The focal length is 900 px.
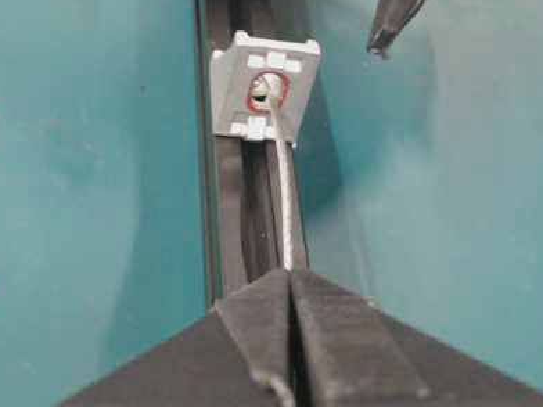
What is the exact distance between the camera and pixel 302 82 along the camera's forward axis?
0.204m

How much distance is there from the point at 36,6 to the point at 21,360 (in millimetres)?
132

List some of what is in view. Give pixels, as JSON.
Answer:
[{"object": "wire", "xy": [286, 204]}]

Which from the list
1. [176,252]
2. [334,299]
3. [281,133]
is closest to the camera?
[334,299]

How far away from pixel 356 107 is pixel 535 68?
0.081m

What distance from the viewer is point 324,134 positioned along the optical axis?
28.1cm

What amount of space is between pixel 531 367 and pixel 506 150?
3.39 inches

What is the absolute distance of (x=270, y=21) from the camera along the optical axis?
25.0 cm

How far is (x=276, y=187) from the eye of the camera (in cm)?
20.5

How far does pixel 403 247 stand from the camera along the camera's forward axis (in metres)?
0.256

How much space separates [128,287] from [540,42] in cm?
20.2

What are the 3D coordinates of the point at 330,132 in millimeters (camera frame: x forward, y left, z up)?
(282, -18, 22)

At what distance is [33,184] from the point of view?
0.239 metres

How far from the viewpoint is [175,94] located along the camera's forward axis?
0.909 feet

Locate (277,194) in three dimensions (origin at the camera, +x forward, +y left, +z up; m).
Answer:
(0.203, -0.001, 0.002)

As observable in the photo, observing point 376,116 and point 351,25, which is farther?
point 351,25

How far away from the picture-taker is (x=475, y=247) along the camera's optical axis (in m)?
0.263

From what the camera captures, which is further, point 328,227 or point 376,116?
point 376,116
